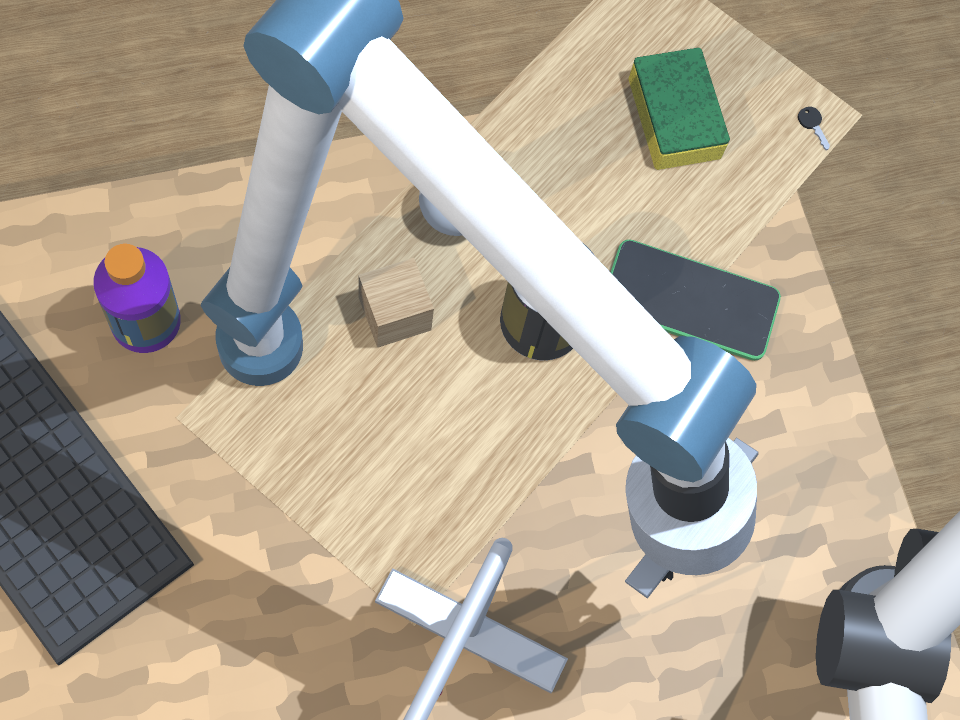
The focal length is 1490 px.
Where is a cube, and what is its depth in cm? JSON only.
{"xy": [395, 302], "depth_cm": 125.8}
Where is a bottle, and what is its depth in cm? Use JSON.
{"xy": [137, 298], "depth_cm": 119.1}
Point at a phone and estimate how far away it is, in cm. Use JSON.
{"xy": [699, 298], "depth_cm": 132.6}
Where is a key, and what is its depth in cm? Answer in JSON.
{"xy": [813, 123], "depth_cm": 140.3}
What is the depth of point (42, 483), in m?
1.216
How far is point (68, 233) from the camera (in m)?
1.313
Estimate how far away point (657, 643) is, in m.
1.225
